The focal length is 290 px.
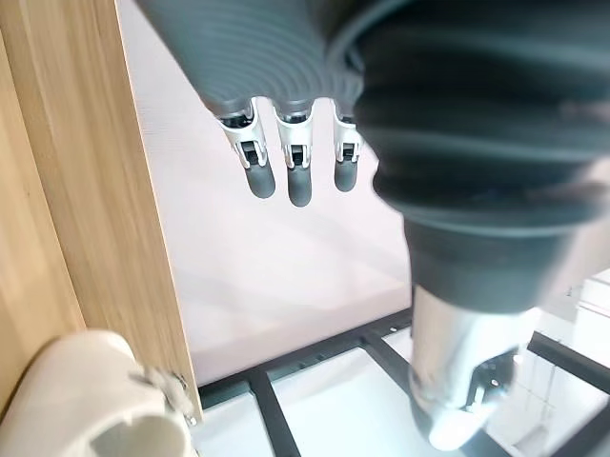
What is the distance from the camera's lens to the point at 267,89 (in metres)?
0.07

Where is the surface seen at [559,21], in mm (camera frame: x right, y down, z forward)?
(32, -27, 37)

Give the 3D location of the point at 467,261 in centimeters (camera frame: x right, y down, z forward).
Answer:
(3.3, 0.6, 6.1)

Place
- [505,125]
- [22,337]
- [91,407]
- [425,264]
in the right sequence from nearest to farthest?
[505,125] < [425,264] < [91,407] < [22,337]

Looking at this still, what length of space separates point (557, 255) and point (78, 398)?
0.548ft

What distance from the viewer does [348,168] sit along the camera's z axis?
0.553ft

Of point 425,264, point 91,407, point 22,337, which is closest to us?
point 425,264

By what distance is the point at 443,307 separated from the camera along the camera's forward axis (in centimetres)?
7.1

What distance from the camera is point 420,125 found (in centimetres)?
5.1

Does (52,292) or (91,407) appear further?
(52,292)

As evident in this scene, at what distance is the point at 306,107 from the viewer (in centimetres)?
7.9

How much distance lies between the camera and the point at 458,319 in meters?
0.07

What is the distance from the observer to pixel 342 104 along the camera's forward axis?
0.244 ft

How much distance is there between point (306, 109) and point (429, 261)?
53 mm

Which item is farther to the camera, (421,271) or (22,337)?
(22,337)

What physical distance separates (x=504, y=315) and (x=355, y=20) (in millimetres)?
67

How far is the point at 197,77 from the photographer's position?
70 mm

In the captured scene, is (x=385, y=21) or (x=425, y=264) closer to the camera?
(x=385, y=21)

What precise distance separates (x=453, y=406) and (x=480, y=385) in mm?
11

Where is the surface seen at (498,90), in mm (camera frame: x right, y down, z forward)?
(29, -23, 45)

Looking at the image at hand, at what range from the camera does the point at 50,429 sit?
10.1cm
